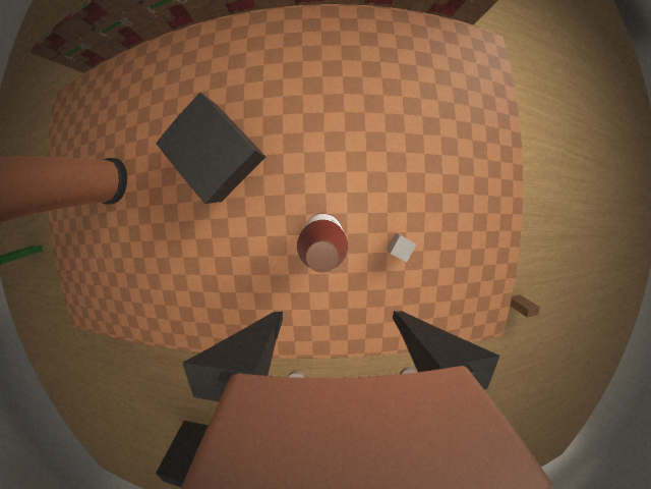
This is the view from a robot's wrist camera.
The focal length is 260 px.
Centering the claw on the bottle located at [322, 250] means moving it 8mm left and 15mm up.
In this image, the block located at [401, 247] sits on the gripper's right.
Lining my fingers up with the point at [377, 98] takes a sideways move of 79mm right.
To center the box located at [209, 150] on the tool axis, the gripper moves 160mm left and 131mm up.
